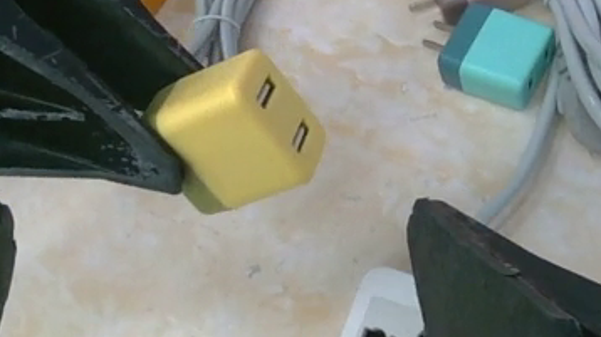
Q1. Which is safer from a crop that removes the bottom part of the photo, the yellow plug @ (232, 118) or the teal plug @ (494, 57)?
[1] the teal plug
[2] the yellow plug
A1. [1]

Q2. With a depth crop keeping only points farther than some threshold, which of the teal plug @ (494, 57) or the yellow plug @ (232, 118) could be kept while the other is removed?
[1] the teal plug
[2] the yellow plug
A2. [1]

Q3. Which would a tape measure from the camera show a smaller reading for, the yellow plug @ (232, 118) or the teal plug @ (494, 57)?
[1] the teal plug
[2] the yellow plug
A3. [2]

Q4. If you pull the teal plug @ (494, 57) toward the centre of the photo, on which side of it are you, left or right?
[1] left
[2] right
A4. [1]

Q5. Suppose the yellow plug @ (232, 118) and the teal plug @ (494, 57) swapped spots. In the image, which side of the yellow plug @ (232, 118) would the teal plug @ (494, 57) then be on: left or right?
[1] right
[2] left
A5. [2]

